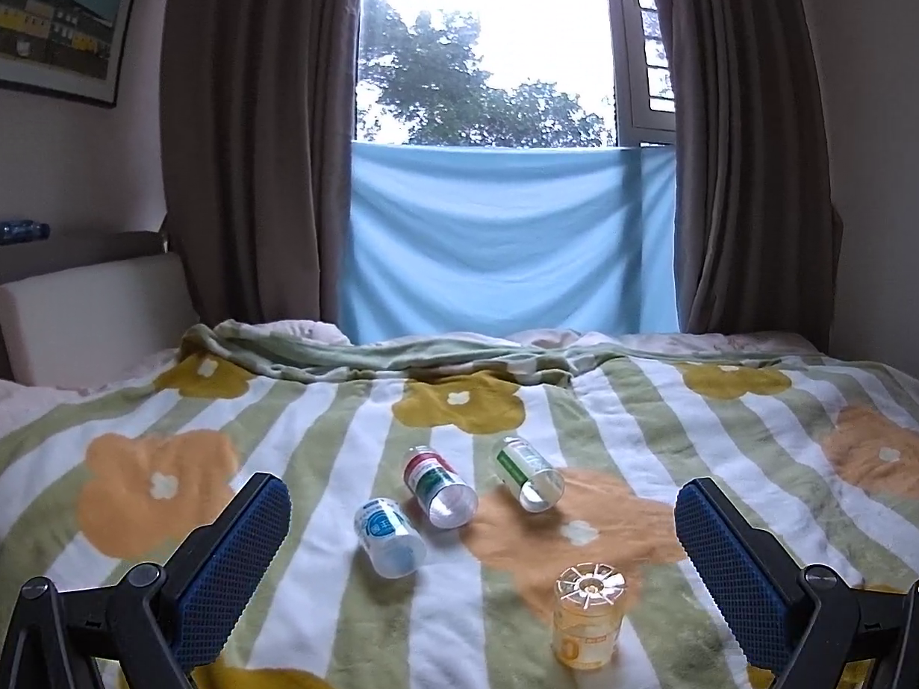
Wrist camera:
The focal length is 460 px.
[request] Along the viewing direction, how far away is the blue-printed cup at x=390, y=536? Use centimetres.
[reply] I'd say 42.5cm.
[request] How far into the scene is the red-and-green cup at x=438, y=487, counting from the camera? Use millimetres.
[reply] 512mm or so.
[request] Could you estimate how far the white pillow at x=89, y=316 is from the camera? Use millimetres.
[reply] Its depth is about 735mm.
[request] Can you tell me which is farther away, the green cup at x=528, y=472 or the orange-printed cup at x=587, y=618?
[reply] It's the green cup.
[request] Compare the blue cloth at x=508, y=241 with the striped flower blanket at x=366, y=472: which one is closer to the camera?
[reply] Looks like the striped flower blanket.
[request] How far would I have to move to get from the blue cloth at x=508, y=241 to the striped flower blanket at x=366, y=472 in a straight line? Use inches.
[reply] About 37.6in.
